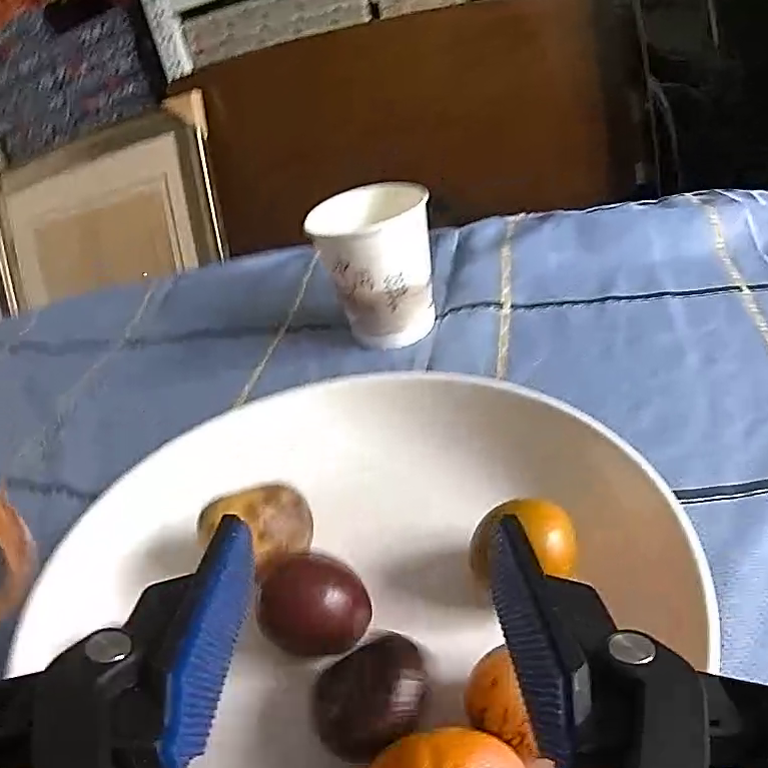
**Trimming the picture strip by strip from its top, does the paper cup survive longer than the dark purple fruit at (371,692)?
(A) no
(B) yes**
A

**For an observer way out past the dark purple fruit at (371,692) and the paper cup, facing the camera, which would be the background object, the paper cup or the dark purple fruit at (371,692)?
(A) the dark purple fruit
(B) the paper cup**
A

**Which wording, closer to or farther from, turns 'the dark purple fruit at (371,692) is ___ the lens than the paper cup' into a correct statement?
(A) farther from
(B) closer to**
B

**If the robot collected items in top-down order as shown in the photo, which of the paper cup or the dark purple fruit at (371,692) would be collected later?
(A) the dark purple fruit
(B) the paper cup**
A

